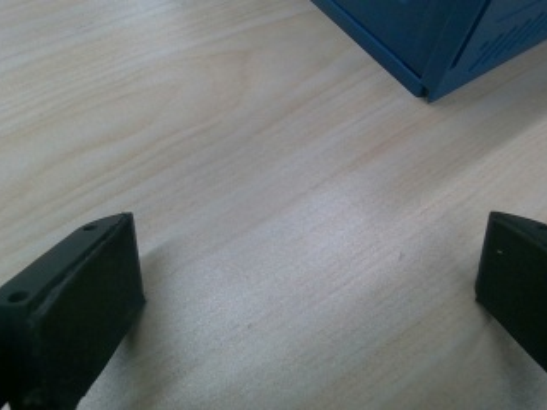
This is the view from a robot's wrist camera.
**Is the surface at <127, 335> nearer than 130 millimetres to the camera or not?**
Yes.

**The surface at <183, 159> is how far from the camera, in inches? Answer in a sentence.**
The surface at <183, 159> has a depth from the camera of 4.8 inches.

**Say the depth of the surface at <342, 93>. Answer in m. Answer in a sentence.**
The z-distance from the camera to the surface at <342, 93> is 0.135 metres.

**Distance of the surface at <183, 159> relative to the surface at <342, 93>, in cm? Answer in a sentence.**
The direct distance between the surface at <342, 93> and the surface at <183, 159> works out to 6.2 centimetres.

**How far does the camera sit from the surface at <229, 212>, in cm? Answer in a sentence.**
The camera is separated from the surface at <229, 212> by 11.3 centimetres.

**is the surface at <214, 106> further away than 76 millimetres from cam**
Yes.

